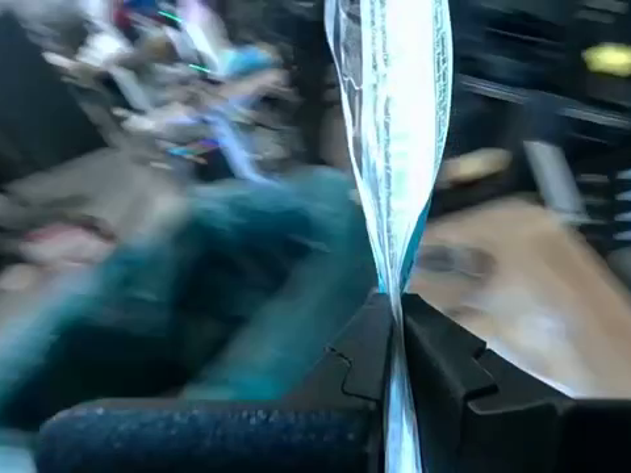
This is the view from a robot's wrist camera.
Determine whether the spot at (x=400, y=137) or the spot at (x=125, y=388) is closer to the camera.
The nearer one is the spot at (x=400, y=137).
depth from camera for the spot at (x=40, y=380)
Its depth is about 27.5 cm.
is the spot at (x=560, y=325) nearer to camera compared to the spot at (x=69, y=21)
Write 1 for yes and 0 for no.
1
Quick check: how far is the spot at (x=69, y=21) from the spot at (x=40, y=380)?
Around 405.5 cm, point to point.
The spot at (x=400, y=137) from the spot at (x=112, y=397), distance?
Around 29.4 cm.
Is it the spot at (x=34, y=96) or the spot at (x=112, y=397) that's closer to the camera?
The spot at (x=112, y=397) is closest.
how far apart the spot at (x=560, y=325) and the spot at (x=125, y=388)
About 44.1 cm, straight-line.
